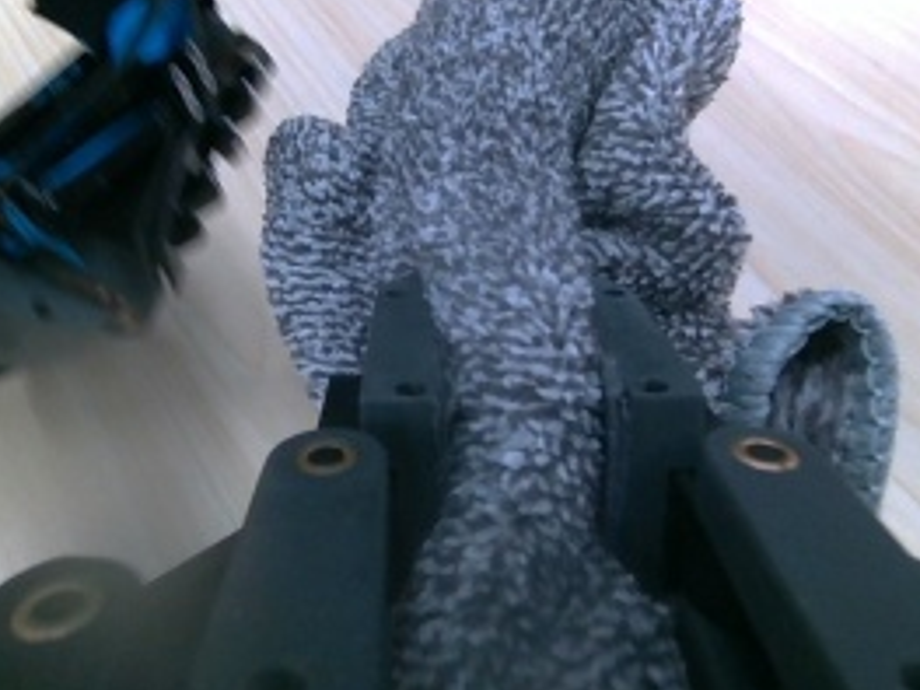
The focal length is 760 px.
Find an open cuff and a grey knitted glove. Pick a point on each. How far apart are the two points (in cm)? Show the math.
Open cuff: at (820, 373), depth ≈ 11.1 cm
Grey knitted glove: at (550, 187), depth ≈ 10.0 cm
Difference across the image ≈ 4.8 cm
Depth difference = 11.1 - 10.0 = 1.1 cm
Total distance = √(difference across the image² + depth difference²) = √(4.8² + 1.1²) = 4.9 cm
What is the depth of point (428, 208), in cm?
10.2
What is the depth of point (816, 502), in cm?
6.4
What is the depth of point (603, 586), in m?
0.074
